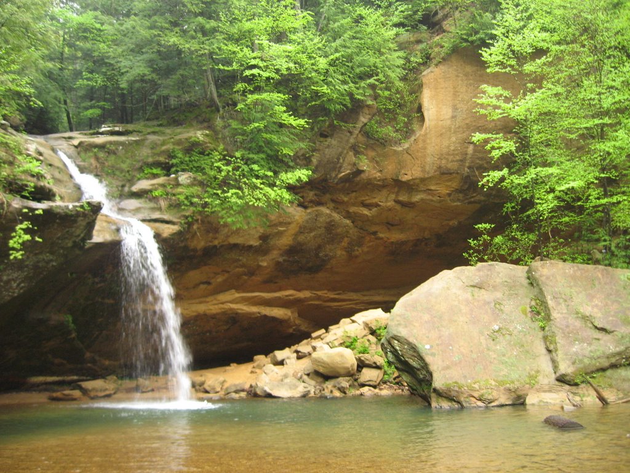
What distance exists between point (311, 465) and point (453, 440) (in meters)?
1.82

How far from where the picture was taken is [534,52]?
51.0ft

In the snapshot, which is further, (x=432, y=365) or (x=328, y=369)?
(x=328, y=369)

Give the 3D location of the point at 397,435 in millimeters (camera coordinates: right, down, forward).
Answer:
(1036, 2502, 6059)

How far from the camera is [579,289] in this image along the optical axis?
9.52 meters

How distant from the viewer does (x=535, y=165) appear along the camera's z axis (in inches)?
519

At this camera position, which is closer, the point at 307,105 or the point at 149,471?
the point at 149,471

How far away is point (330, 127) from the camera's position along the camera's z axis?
15977mm

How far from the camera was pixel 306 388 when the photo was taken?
1153cm

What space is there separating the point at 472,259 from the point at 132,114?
15878 millimetres

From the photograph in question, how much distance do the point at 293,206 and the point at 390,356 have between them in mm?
7629

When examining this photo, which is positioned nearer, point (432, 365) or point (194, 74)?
point (432, 365)

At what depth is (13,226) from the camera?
8.90 meters

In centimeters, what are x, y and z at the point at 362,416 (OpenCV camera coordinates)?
(77, 293, 782)

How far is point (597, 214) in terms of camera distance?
486 inches

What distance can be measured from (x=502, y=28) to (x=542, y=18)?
3.68 ft

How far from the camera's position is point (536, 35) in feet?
42.1

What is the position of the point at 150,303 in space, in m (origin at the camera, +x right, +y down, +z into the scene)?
(-4.80, 1.95, 14.02)

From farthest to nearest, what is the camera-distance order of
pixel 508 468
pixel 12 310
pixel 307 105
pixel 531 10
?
pixel 307 105
pixel 531 10
pixel 12 310
pixel 508 468

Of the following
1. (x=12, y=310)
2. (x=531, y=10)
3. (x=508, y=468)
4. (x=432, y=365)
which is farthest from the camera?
(x=531, y=10)

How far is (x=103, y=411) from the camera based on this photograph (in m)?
10.2

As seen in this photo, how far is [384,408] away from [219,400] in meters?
4.91

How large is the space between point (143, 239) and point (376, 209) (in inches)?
300
